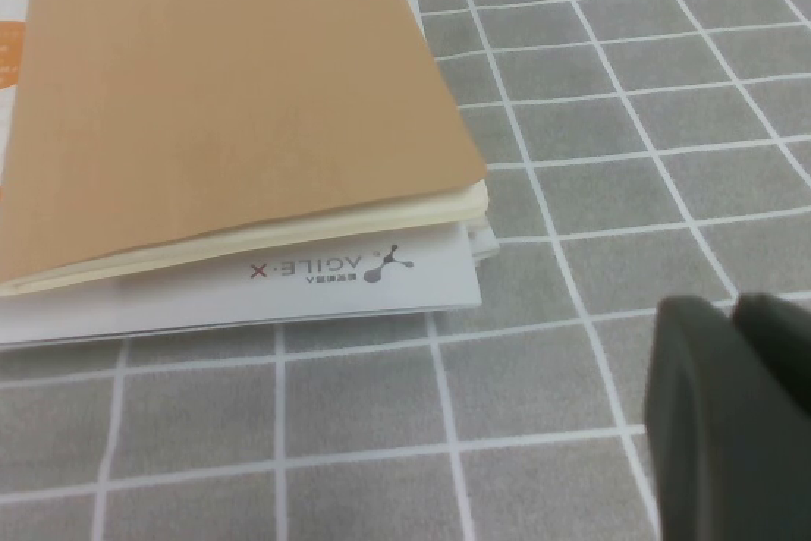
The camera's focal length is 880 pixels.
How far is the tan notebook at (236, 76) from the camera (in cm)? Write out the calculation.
Physical size: about 13.8 cm
Opposite edges: (14, 111), (427, 46)
Size in the image = sqrt((427 - 14)^2 + (111 - 46)^2) = 418 px
Depth = focal length * physical size / size in the image = 880 * 13.8 / 418 = 29.1 cm
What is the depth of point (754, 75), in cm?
36.4
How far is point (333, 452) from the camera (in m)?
0.244
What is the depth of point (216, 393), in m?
0.261
